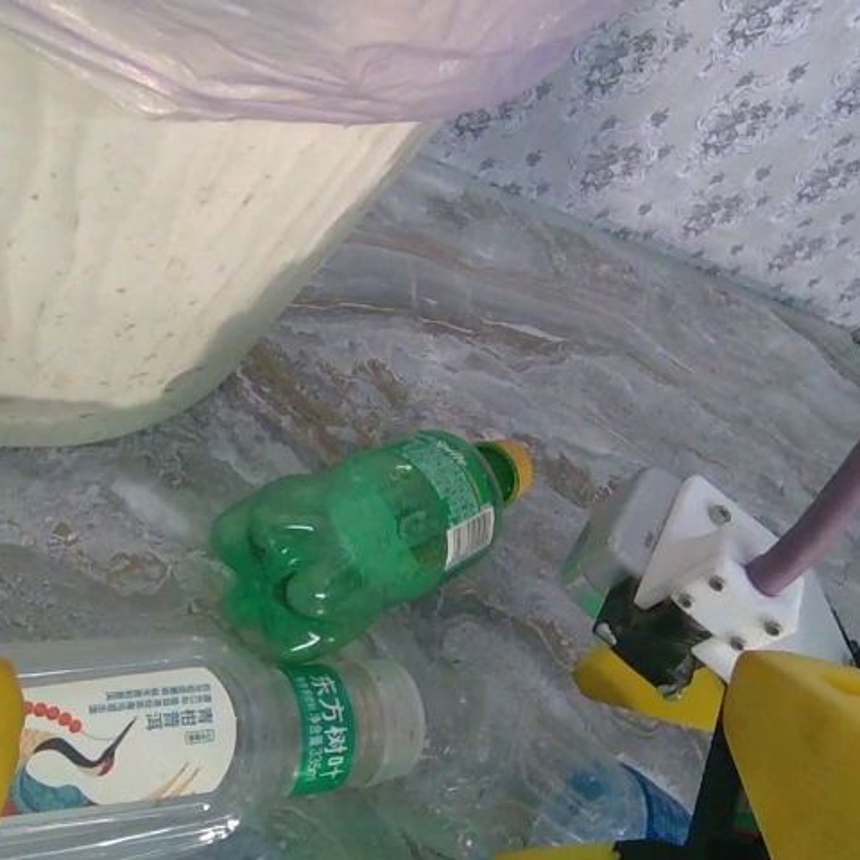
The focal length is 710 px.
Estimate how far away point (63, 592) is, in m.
0.240
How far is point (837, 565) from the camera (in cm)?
48.4
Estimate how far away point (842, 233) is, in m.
0.602
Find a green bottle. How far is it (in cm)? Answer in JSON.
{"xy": [328, 547], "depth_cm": 22.8}
